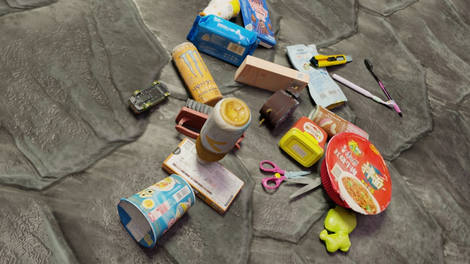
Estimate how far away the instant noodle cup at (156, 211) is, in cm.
80.5
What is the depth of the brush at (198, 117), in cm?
93.7
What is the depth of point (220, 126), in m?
0.795
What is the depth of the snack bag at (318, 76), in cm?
114.5
